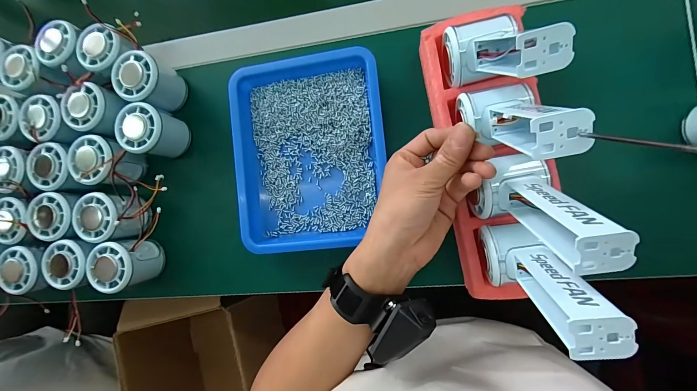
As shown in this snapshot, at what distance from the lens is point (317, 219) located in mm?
353

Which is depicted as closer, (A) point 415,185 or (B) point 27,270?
(A) point 415,185

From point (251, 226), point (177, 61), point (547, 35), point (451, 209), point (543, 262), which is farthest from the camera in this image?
point (177, 61)

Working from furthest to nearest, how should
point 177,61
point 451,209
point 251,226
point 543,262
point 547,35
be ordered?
point 177,61 > point 251,226 > point 451,209 > point 543,262 > point 547,35

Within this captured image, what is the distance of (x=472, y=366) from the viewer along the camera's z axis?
0.296m

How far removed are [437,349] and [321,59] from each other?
13.70 inches

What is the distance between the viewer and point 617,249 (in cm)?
16.9

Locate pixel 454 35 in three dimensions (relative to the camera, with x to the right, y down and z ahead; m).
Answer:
(0.097, -0.147, 0.275)

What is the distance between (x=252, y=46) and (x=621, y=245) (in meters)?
0.540

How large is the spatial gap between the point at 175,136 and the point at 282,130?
0.128 metres

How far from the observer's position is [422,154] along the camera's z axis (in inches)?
10.88

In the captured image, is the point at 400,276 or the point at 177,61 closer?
the point at 400,276

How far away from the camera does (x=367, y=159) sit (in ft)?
1.133

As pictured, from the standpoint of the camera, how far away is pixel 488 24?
0.899 ft

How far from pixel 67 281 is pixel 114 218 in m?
0.097

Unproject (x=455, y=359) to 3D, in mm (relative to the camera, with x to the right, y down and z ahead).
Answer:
(109, 168, 306)

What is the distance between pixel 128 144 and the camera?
34.0cm

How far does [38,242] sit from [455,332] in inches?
19.85

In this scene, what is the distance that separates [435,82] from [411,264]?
0.592ft

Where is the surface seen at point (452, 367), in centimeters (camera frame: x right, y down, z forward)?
(10.3, 17.0, 29.7)

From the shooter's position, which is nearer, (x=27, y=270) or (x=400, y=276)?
(x=400, y=276)

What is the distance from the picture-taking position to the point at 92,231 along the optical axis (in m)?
0.340

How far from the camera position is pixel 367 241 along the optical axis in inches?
10.16
